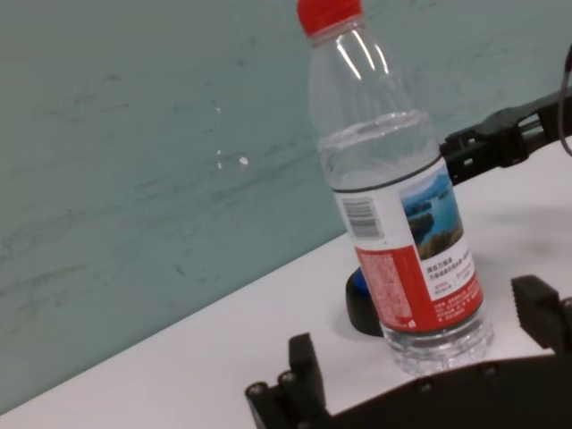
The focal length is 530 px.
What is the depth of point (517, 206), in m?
0.526
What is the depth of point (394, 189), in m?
0.278
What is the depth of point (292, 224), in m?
0.596
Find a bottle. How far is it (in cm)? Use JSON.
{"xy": [384, 167], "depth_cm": 27.6}
